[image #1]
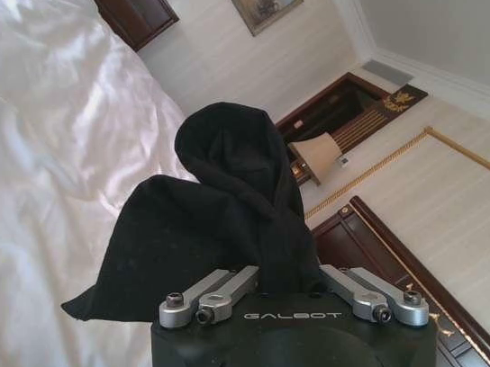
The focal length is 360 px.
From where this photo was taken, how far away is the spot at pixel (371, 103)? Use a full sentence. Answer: The spot at pixel (371, 103) sits 363 centimeters from the camera.
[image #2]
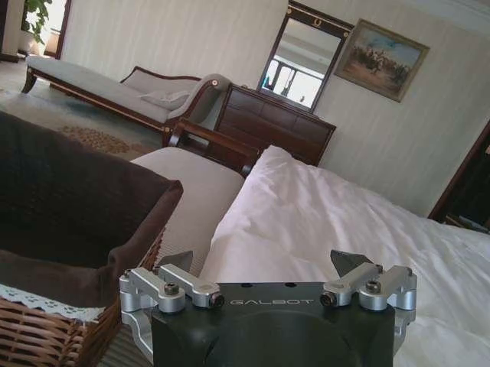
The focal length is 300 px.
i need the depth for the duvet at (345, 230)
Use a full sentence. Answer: The estimated depth of the duvet at (345, 230) from the camera is 80 centimeters.
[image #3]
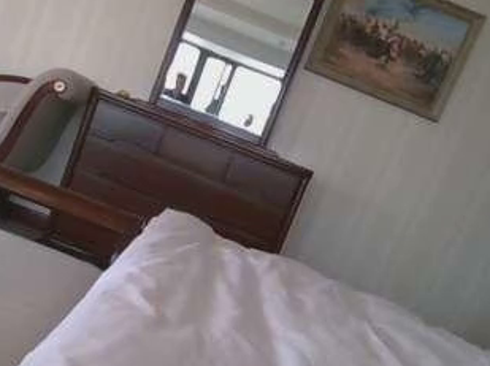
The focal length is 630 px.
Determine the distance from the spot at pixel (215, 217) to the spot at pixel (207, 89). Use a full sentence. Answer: The Euclidean distance from the spot at pixel (215, 217) to the spot at pixel (207, 89) measures 79 centimeters.
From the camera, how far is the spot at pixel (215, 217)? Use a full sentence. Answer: The estimated depth of the spot at pixel (215, 217) from the camera is 312 centimeters.
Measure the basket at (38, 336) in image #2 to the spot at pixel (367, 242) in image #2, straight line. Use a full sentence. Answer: The straight-line distance between the basket at (38, 336) in image #2 and the spot at pixel (367, 242) in image #2 is 72 centimeters.
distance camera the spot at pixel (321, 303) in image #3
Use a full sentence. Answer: Relative to the camera, the spot at pixel (321, 303) in image #3 sits at a depth of 124 centimeters.
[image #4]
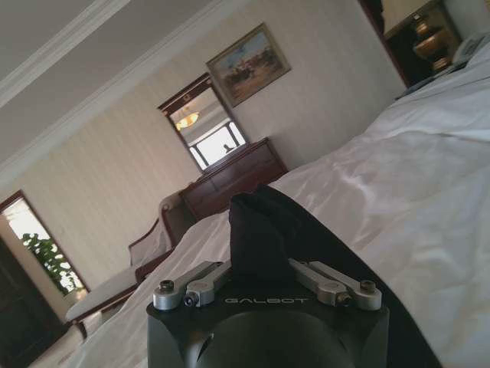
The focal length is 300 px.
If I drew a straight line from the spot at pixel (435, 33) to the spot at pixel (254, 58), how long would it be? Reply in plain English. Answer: Straight-line distance, the spot at pixel (435, 33) to the spot at pixel (254, 58): 188 centimeters.
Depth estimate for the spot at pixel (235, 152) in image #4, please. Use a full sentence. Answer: The spot at pixel (235, 152) in image #4 lies at roughly 362 centimeters from the camera.
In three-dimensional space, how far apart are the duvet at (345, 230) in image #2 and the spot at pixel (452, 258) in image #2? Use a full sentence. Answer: A string stretched from the duvet at (345, 230) in image #2 to the spot at pixel (452, 258) in image #2 would measure 50 centimeters.
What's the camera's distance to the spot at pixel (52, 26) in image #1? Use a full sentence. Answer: The spot at pixel (52, 26) in image #1 has a depth from the camera of 82 centimeters.
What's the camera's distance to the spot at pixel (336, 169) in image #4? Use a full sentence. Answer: The depth at the spot at pixel (336, 169) in image #4 is 110 centimeters.
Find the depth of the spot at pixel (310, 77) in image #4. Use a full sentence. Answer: The distance from the camera to the spot at pixel (310, 77) in image #4 comes out to 339 centimeters.
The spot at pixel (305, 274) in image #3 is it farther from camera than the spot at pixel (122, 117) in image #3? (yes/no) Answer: no
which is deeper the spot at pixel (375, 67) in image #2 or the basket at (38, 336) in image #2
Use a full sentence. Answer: Comparing the basket at (38, 336) in image #2 and the spot at pixel (375, 67) in image #2, the more distant object is the spot at pixel (375, 67) in image #2.
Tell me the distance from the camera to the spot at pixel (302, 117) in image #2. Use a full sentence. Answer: In camera coordinates, the spot at pixel (302, 117) in image #2 has a depth of 303 centimeters.
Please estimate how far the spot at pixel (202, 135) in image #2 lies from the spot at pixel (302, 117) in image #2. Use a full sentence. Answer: Going straight from the spot at pixel (202, 135) in image #2 to the spot at pixel (302, 117) in image #2 covers 164 centimeters.
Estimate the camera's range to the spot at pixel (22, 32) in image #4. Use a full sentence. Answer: Along the camera's viewing axis, the spot at pixel (22, 32) in image #4 is 238 centimeters out.
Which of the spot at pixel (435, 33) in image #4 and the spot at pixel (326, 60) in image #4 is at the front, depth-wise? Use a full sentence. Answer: Of the spot at pixel (435, 33) in image #4 and the spot at pixel (326, 60) in image #4, nearest the camera position is the spot at pixel (435, 33) in image #4.
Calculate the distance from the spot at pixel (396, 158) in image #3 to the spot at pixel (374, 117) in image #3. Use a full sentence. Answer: In the real scene, the spot at pixel (396, 158) in image #3 and the spot at pixel (374, 117) in image #3 are separated by 26 centimeters, point to point.
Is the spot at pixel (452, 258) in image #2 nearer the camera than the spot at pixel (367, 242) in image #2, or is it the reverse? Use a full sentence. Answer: Between the spot at pixel (452, 258) in image #2 and the spot at pixel (367, 242) in image #2, the one closer to the camera is the spot at pixel (367, 242) in image #2.
